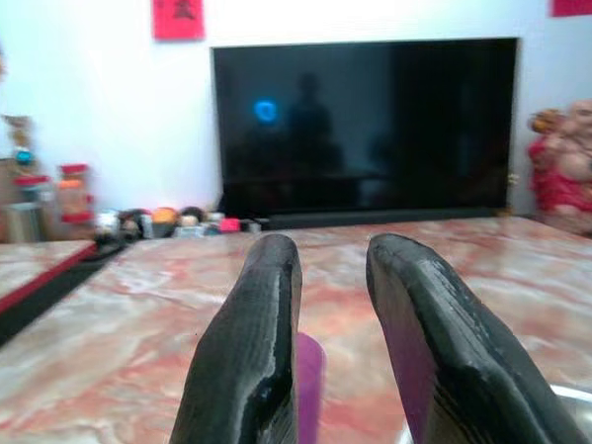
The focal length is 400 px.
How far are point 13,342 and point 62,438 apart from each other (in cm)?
21.1

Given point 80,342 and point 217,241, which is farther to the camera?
point 217,241

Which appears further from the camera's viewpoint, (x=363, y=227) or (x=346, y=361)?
(x=363, y=227)

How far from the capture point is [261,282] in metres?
0.073

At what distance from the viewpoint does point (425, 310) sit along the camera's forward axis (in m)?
0.067

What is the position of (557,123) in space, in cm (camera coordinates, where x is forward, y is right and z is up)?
(137.3, 89.9, 33.9)

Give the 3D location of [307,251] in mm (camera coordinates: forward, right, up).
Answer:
(735, 22, -55)

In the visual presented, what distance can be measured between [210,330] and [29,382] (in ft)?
1.323

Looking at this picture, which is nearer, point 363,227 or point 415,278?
point 415,278

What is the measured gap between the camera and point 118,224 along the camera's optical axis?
1.443 metres

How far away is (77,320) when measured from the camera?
0.492 m

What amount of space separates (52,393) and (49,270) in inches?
17.95

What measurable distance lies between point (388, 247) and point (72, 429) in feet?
1.061

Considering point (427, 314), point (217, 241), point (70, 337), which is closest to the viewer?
point (427, 314)

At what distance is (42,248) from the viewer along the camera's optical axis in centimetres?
87.6

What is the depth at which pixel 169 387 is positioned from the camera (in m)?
0.350

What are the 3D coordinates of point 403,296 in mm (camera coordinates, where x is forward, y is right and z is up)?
(75, 20, -14)

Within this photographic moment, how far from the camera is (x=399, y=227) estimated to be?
0.873 m

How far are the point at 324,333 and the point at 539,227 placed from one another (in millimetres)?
644

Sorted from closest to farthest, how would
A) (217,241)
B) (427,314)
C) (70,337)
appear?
(427,314) → (70,337) → (217,241)

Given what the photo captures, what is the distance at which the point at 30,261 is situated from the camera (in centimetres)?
78.8

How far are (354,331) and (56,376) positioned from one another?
0.294 m

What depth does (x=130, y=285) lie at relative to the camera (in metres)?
0.601
